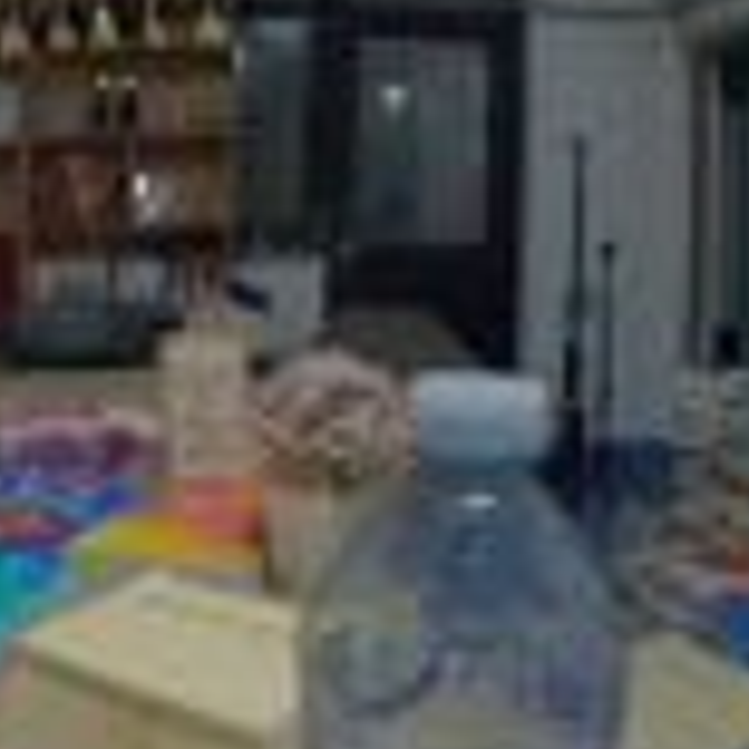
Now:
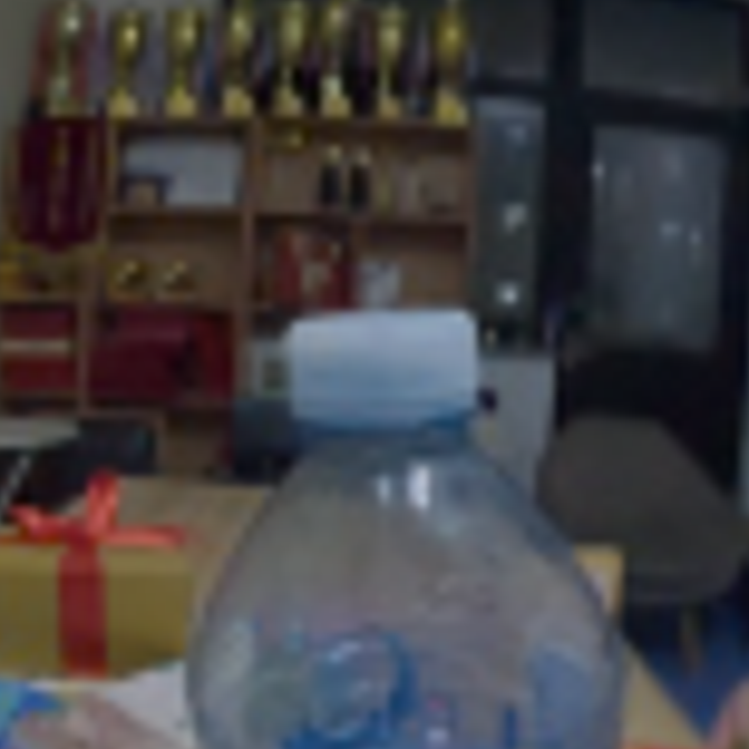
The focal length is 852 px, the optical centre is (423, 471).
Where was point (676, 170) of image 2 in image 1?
[440, 75]
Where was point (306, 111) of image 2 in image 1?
[79, 44]
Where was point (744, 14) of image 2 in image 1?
out of view
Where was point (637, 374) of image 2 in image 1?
[407, 269]
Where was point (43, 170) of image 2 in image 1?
out of view
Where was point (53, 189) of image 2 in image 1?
out of view
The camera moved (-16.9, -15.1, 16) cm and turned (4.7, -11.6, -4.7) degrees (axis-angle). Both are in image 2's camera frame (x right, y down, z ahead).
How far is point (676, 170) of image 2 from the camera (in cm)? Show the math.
Same point in image 1: (440, 75)
Lens distortion: too large to triangulate
Depth by eye ≈ 338.2 cm
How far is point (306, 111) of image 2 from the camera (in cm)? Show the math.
Same point in image 1: (79, 44)
Lens distortion: too large to triangulate
Depth by eye ≈ 298.7 cm
